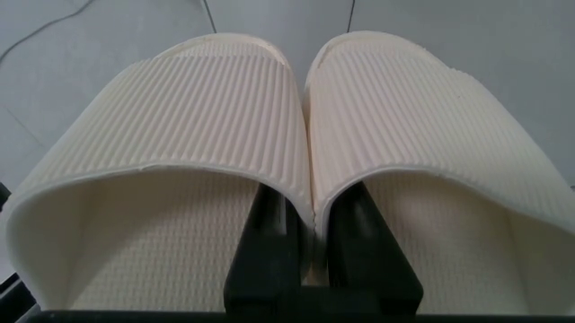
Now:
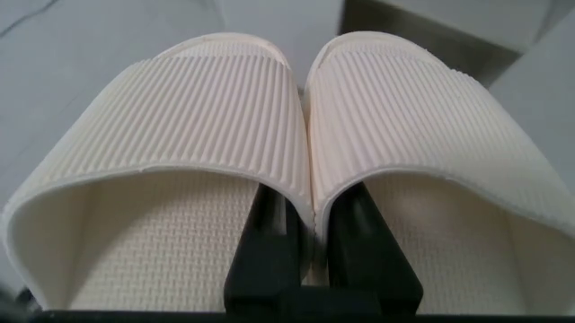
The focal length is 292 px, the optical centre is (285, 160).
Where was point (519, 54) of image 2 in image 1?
hidden
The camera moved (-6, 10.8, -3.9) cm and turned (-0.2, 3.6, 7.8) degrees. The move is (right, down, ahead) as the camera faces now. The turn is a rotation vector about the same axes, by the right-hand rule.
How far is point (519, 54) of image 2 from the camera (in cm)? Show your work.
Match in image 1: hidden, so can't triangulate
Depth ≈ 36.0 cm
